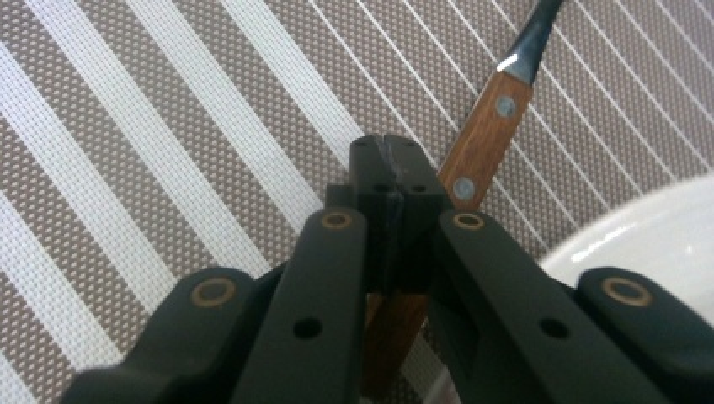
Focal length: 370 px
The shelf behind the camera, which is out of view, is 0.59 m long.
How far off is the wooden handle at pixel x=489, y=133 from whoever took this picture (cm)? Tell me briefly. It's about 10.1 centimetres away.
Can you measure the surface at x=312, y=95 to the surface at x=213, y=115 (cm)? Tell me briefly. Close to 3.0 centimetres.
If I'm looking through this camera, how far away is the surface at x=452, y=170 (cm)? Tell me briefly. 9.9 centimetres from the camera.
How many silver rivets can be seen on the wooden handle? Two silver rivets can be seen on the wooden handle.
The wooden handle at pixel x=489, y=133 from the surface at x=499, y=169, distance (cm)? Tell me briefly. Estimated: 1.8 centimetres.
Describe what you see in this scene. A dark gripper reaches over a utensil lying on a woven surface with white and grey-brown stripes. The utensil has a wooden handle and a shiny metal neck that runs out of view at the top. Part of a glossy white dish shows on the right.
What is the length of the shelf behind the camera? 0.59 m
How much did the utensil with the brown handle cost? The photo can't show what the utensil cost, so I can't tell.
